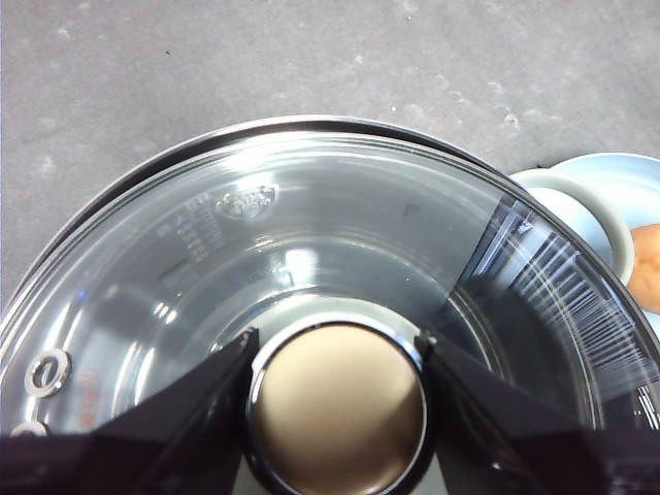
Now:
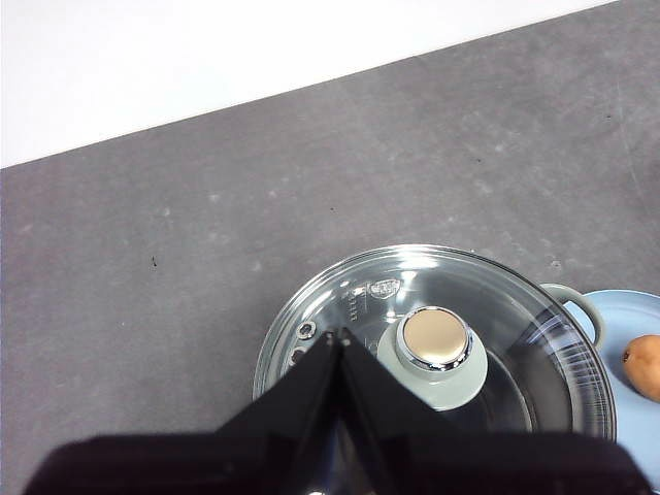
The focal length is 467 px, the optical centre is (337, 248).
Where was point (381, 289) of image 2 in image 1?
[243, 204]
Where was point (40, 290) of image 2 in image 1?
out of view
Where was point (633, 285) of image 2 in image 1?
[614, 141]
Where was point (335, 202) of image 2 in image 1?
[173, 41]
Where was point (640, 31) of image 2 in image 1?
out of view
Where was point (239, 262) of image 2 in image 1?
[15, 159]
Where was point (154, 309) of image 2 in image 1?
out of view
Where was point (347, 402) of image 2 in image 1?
on the gripper
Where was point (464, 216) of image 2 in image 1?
[378, 52]
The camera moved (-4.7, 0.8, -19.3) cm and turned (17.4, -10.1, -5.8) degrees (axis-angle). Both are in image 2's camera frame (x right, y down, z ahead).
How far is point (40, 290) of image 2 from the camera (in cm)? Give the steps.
Match in image 1: out of view, so can't triangulate
Estimated depth ≈ 57.2 cm
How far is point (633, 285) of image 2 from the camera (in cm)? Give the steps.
Match in image 1: (614, 141)
Lens distortion: small
With the camera's turn undone = (614, 141) rotated by (-17.4, 10.1, 5.8) degrees = (738, 317)
Shift in x = 738 - 633 = 105 px
Pixels from centre = 738 - 337 = 401 px
Depth = (focal length × move right - pixels from centre × move ahead) / shift = (467 × (-4.7) - 401 × (-19.3)) / 105 = (-2194.9 - (-7739.3)) / 105 = 5544.4 / 105 = 52.8 cm
